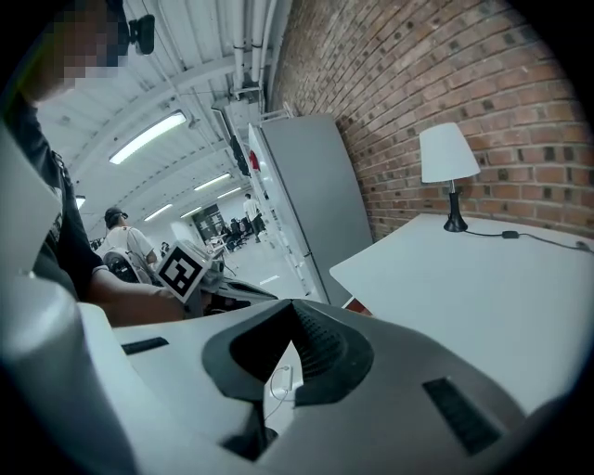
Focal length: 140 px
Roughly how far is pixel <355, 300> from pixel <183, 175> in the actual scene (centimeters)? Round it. 464 centimeters.
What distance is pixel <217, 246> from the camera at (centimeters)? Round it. 359 centimeters.
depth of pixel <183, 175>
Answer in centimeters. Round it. 315 centimeters.
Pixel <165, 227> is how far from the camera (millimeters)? 3366 millimeters.
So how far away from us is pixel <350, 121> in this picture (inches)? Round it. 29 inches.
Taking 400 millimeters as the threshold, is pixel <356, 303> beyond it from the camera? Yes.
